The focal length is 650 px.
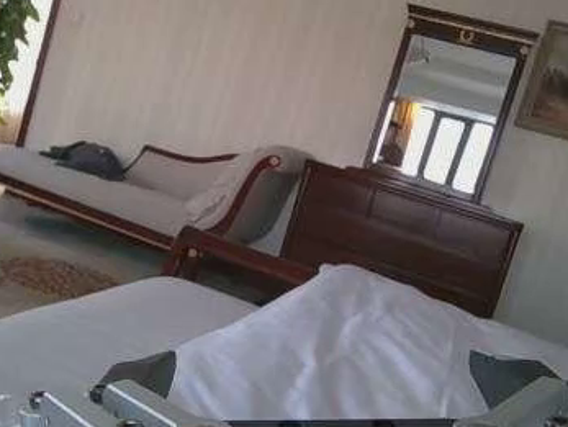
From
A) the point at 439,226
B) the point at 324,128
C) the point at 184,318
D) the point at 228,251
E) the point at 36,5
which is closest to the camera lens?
the point at 184,318

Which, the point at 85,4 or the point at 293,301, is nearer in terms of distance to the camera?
the point at 293,301

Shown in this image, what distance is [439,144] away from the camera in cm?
361.4

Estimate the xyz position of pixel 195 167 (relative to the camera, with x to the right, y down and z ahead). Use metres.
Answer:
(-0.534, -0.277, 3.928)

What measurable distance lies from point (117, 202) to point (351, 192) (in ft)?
4.107

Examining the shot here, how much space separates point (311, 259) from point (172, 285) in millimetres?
1629

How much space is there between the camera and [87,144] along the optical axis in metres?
3.951

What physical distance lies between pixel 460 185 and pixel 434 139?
11.65 inches

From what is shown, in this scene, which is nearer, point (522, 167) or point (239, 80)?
point (522, 167)

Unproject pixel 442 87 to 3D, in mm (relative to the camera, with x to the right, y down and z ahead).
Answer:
(888, -703, 3595)

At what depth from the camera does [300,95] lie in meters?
3.845

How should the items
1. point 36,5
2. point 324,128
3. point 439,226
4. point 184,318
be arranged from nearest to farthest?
point 184,318 → point 439,226 → point 324,128 → point 36,5

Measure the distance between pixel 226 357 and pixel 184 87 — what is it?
3325mm

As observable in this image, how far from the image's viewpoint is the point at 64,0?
13.912 ft

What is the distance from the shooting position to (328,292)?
1520 millimetres

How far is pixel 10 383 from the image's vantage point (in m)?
1.026

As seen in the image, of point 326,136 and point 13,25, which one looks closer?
point 326,136

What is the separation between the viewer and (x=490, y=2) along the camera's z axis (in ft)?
11.651

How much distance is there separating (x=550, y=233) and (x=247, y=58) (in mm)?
2021

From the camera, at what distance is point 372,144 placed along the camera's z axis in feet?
12.138

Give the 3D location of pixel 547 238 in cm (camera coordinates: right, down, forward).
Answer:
(143.7, 13.5, 349.3)

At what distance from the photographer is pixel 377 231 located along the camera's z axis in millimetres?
3294

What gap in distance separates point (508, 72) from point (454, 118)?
1.223ft
